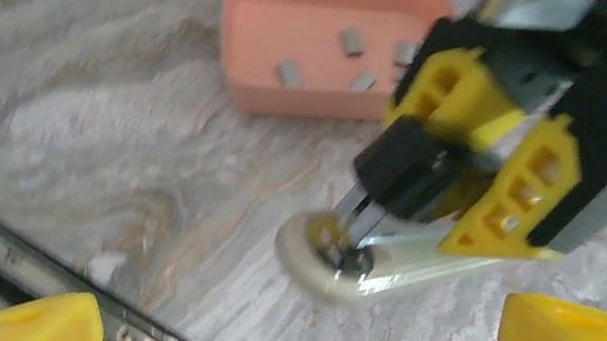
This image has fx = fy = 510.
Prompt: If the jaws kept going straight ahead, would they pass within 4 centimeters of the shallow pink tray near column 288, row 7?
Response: Yes

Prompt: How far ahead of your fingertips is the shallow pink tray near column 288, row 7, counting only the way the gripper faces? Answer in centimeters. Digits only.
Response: 37.1

